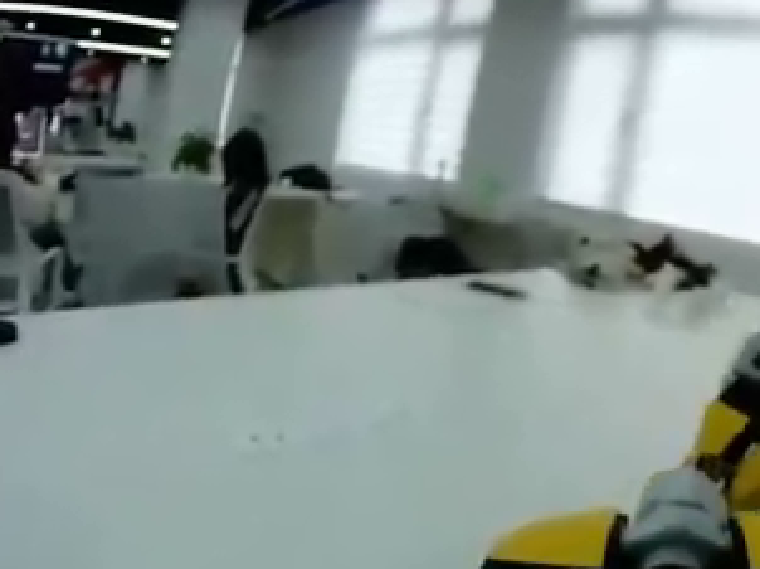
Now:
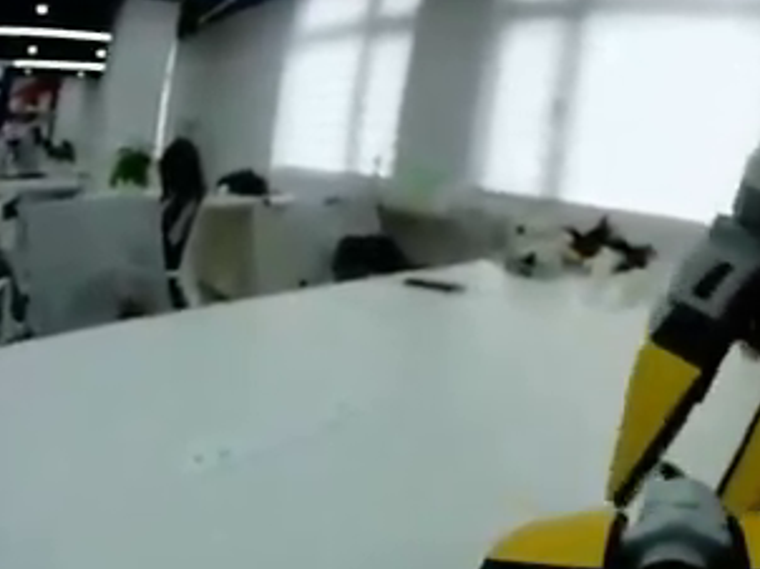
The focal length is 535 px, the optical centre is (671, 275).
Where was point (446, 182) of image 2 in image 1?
[511, 190]
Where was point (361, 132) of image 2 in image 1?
[427, 135]
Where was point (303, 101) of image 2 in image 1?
[370, 102]
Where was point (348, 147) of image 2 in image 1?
[414, 149]
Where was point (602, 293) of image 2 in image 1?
[664, 309]
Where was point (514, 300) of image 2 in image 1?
[575, 310]
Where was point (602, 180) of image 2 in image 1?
[668, 196]
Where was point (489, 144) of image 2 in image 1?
[555, 155]
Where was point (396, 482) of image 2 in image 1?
[452, 476]
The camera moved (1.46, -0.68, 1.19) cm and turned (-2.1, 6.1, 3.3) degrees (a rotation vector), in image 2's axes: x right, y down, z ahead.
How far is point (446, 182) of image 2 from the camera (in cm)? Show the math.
In image 1: (511, 190)
Lens distortion: too large to triangulate
Depth by eye ~ 270.1 cm
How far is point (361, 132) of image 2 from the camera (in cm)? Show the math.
In image 1: (427, 135)
Lens distortion: too large to triangulate
Depth by eye ~ 282.7 cm
